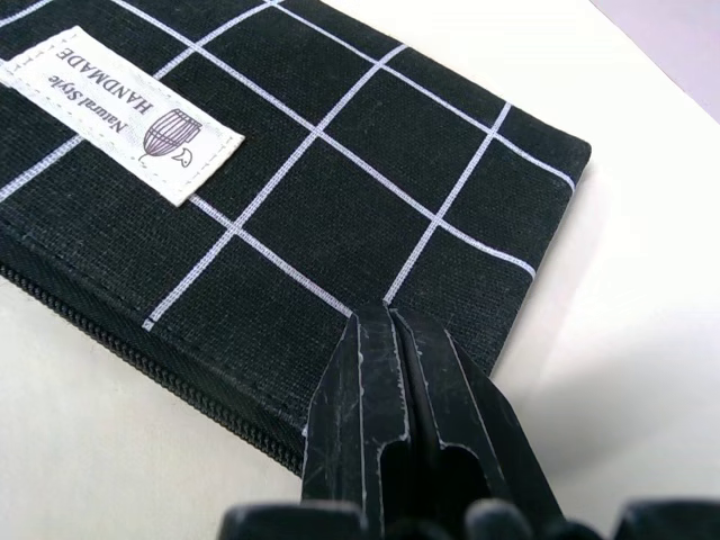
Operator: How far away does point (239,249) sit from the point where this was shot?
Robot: 4.0 inches
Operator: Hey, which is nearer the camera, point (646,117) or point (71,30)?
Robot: Point (71,30)
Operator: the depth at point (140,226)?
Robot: 3.9 inches
